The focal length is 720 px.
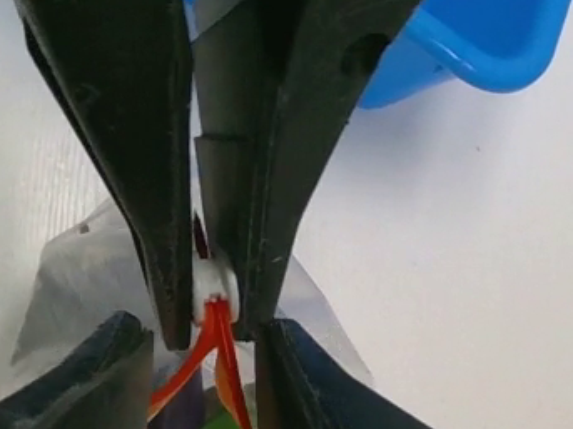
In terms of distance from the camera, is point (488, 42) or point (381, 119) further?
point (381, 119)

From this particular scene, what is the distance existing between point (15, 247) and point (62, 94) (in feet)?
0.95

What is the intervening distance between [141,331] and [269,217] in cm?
3.6

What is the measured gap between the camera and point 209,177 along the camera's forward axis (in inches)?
5.18

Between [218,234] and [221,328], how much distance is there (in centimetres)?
2.1

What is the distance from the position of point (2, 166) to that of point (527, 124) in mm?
370

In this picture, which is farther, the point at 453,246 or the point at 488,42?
the point at 453,246

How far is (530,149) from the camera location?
541 mm

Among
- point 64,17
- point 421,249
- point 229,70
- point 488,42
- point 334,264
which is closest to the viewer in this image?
point 64,17

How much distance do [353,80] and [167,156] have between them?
3.1 cm

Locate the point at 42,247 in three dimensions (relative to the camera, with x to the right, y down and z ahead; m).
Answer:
(-0.131, 0.018, 0.373)

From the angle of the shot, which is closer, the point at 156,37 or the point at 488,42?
the point at 156,37

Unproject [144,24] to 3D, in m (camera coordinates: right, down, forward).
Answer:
(-0.018, -0.024, 0.091)

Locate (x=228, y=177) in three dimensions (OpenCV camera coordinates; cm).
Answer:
(-1.1, -0.6, 12.7)

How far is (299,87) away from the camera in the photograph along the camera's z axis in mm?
110

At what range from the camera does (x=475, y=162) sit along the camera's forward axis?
1.693 feet

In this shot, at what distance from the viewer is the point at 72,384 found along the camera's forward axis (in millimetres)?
101

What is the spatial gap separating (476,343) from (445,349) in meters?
0.03

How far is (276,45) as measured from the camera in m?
0.10

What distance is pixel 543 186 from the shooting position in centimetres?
53.6

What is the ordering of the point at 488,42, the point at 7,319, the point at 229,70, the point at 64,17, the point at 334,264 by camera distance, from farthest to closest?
the point at 334,264
the point at 488,42
the point at 7,319
the point at 229,70
the point at 64,17

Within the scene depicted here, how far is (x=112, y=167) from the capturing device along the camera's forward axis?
0.11m

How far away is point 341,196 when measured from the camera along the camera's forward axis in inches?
18.16
